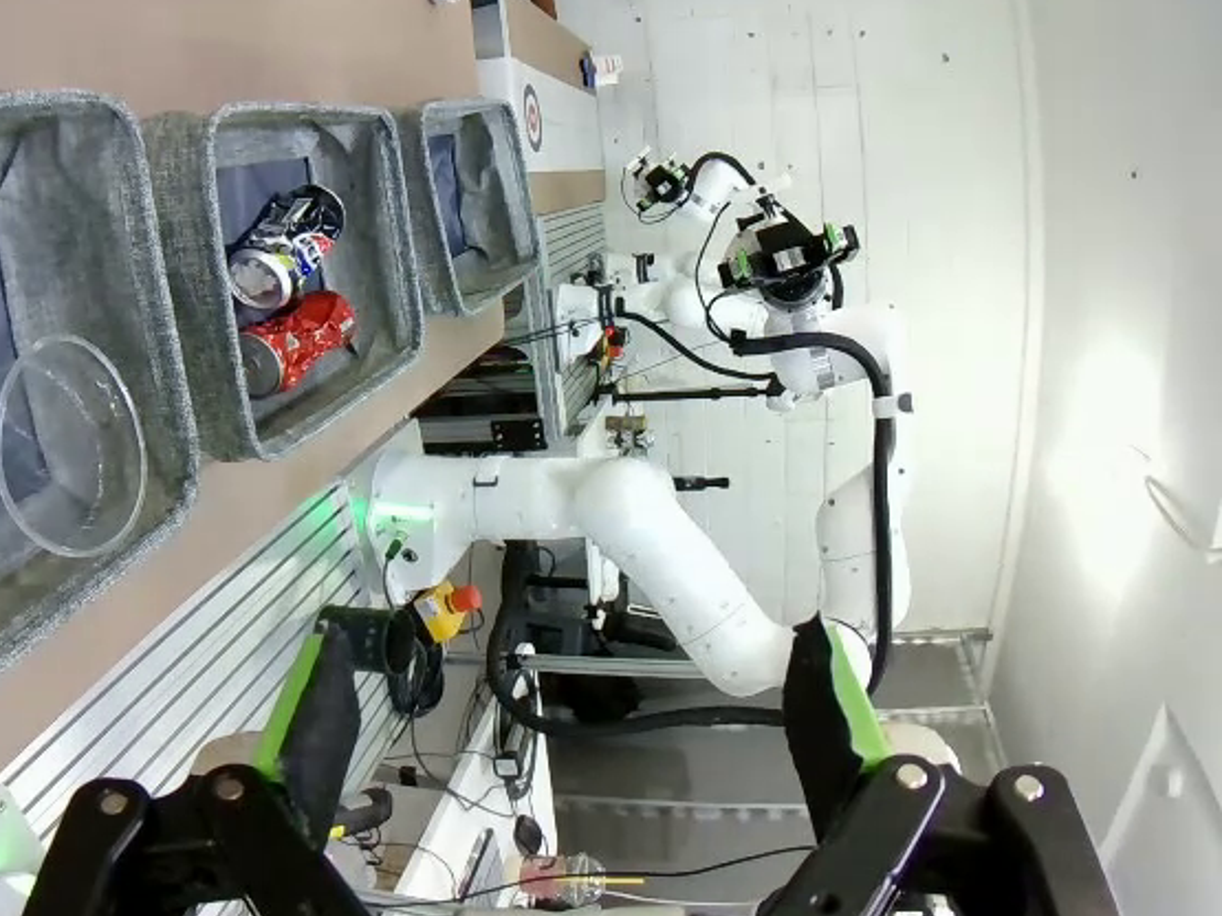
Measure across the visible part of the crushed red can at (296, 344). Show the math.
Physical size ≈ 4.4 cm
Endpoints: (280, 316), (310, 368)
Size in pixels = √((310 − 280)² + (368 − 316)²) = 60 px
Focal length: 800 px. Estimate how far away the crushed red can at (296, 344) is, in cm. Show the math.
Distance = focal length × physical size / size in pixels = 800 × 4.4 / 60 = 58.7 cm
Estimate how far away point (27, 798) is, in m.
0.483
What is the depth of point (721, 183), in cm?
190.9
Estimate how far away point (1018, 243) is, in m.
3.243
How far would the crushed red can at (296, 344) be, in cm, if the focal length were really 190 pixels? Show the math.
Distance = focal length × physical size / size in pixels = 190 × 4.4 / 60 = 13.9 cm
